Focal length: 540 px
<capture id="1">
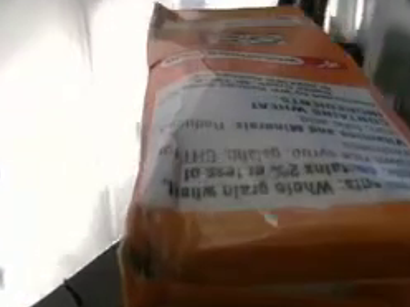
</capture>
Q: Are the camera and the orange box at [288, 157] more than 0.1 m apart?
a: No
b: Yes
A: a
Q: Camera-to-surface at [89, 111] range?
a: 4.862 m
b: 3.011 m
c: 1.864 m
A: b
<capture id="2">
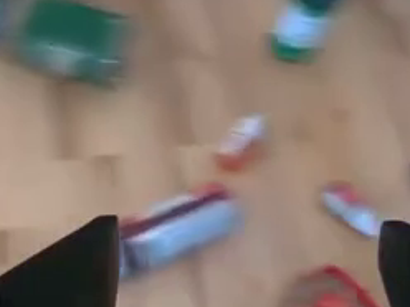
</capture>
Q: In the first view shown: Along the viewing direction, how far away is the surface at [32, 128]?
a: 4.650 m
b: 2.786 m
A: b
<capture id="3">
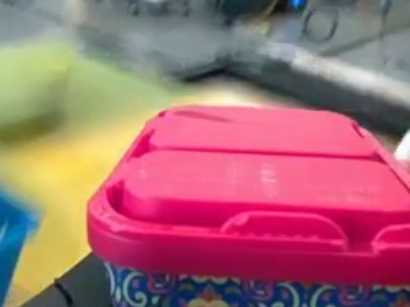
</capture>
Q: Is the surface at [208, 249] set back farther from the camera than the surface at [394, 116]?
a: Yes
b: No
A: b
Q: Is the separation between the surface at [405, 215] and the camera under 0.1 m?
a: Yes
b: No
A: a
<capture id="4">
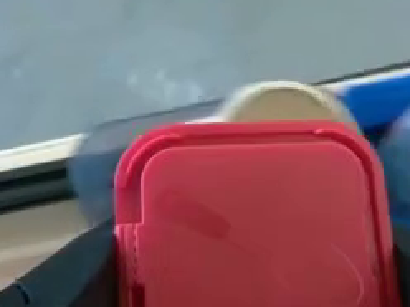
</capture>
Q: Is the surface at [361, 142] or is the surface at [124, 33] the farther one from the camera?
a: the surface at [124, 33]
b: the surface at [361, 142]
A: a
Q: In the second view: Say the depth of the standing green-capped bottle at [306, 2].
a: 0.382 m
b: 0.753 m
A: a
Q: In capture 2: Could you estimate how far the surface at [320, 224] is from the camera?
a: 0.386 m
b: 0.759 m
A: a
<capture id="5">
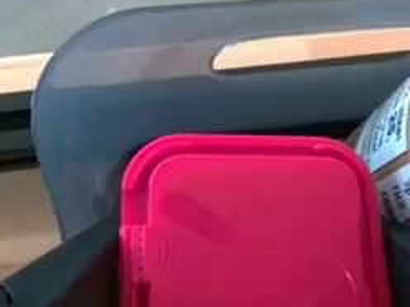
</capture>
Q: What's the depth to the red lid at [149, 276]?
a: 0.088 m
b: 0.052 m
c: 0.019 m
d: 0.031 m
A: a
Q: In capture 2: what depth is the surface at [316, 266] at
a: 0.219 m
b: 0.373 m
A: b
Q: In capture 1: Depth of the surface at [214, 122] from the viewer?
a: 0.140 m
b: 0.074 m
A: b
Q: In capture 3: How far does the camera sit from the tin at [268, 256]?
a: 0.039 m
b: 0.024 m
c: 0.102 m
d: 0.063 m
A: d
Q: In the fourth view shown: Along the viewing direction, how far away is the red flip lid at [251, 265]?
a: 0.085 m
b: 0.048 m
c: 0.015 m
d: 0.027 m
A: a
